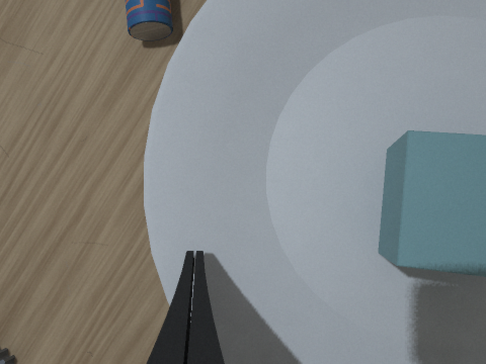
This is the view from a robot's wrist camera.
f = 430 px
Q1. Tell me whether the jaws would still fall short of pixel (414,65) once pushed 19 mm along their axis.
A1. yes

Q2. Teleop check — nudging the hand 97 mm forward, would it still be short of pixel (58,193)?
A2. no

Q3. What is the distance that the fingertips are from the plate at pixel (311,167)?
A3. approximately 63 mm

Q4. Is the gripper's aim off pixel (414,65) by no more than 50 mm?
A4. no

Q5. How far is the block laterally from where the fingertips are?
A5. 87 mm to the right

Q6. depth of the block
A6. approximately 132 mm

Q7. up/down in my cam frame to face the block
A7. up

